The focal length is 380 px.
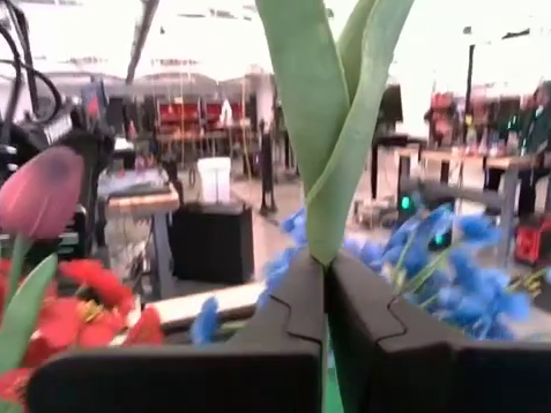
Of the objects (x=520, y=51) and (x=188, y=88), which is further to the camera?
(x=188, y=88)

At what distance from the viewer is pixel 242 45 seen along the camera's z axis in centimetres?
493.4

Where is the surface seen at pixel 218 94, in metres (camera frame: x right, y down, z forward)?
(-0.759, -1.512, 5.006)

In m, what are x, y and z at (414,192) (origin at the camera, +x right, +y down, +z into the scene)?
(1.429, -0.150, 3.836)

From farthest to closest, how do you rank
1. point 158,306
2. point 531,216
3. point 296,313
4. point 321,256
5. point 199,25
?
point 199,25 > point 531,216 > point 158,306 > point 321,256 > point 296,313

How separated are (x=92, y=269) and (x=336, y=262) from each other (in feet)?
0.63

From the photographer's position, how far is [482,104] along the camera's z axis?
3.83m

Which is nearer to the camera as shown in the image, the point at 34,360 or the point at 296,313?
the point at 296,313

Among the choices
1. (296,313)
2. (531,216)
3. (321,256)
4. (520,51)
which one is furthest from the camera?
(520,51)

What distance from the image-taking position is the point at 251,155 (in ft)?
17.25

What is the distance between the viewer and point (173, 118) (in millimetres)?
4960

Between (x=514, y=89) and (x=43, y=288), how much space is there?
4524mm

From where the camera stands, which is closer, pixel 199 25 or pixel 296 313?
pixel 296 313

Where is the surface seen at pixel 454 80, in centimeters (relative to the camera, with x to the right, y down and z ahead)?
(194.7, -137.6, 401.8)

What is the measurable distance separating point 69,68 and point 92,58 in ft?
0.97

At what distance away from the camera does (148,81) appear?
15.745ft

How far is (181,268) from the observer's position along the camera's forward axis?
3.04 meters

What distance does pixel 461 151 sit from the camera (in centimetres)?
350.8

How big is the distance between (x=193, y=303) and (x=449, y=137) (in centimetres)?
376.9

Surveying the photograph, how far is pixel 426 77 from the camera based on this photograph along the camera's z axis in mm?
4119

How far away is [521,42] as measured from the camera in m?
3.65

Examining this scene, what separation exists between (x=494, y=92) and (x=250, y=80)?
293.8 centimetres

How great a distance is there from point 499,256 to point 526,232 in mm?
320
